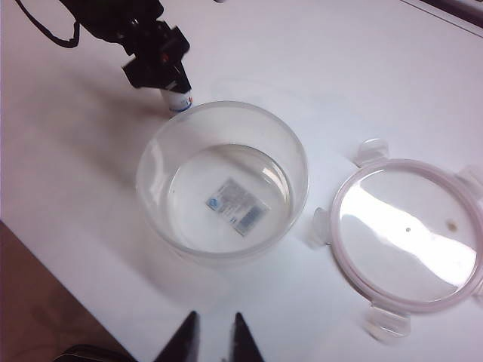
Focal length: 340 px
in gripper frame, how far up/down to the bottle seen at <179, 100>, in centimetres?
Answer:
down by 4.5
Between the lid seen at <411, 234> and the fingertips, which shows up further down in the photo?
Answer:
the fingertips
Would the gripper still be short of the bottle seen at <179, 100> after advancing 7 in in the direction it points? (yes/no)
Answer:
yes
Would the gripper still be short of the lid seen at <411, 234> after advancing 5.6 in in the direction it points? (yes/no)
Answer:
yes
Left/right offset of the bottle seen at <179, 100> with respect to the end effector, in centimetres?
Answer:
left by 7.2
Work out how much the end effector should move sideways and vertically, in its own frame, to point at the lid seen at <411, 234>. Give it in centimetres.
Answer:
right by 17.0 / down by 14.5
